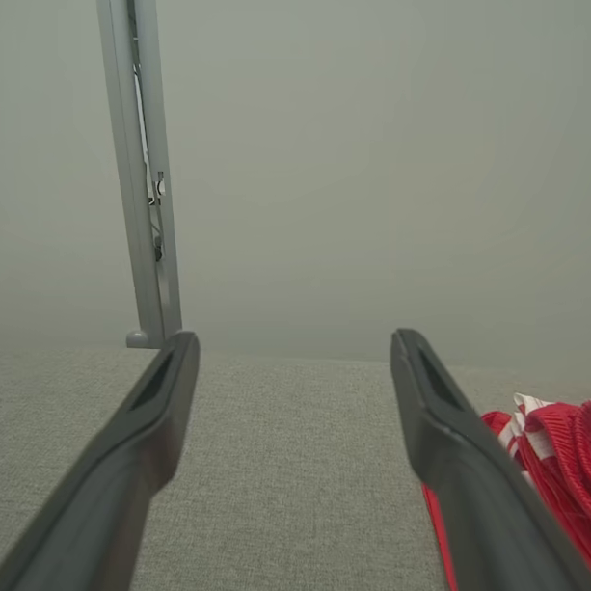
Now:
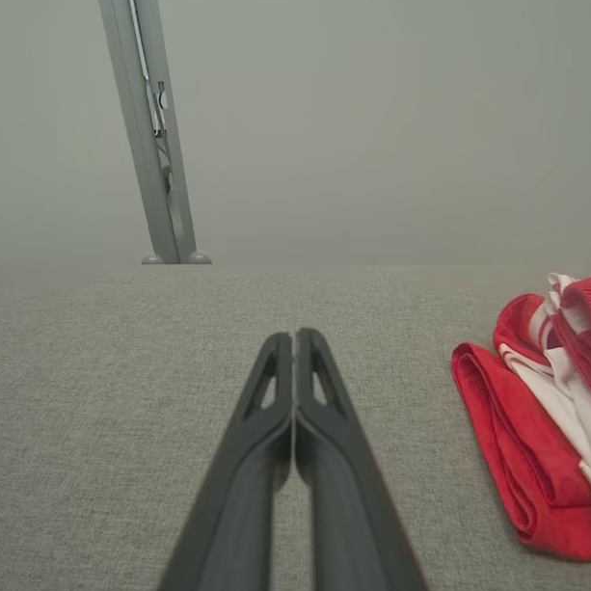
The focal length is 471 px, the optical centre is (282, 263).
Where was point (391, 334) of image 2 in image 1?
[365, 443]
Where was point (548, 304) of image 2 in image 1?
[514, 424]
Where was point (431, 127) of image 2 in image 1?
[412, 221]
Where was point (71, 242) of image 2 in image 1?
[56, 310]
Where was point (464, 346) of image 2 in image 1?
hidden
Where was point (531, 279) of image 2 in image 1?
[504, 385]
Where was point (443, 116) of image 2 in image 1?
[424, 211]
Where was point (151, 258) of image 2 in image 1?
[136, 334]
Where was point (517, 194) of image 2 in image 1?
[494, 287]
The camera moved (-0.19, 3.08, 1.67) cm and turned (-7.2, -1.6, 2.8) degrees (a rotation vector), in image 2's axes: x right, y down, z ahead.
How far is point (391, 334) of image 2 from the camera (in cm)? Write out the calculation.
In image 1: (365, 443)
Lens distortion: small
With the camera's turn undone = (365, 443) rotated by (7.2, 1.6, -2.8) degrees = (382, 374)
Disparity in y = 374 − 334 = 40 px
Pixels from centre = 374 − 263 = 111 px
Depth = (focal length × move down − pixels from centre × move ahead) / disparity = (471 × 3.08 − 111 × 1.67) / 40 = (1450.68 − 185.37) / 40 = 1265.31 / 40 = 31.6 cm
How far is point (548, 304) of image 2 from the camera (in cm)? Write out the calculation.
In image 1: (514, 424)
Lens distortion: small
With the camera's turn undone = (514, 424) rotated by (7.2, 1.6, -2.8) degrees = (529, 351)
Disparity in y = 351 − 304 = 47 px
Pixels from centre = 351 − 263 = 88 px
Depth = (focal length × move down − pixels from centre × move ahead) / disparity = (471 × 3.08 − 88 × 1.67) / 47 = (1450.68 − 146.96) / 47 = 1303.72 / 47 = 27.7 cm
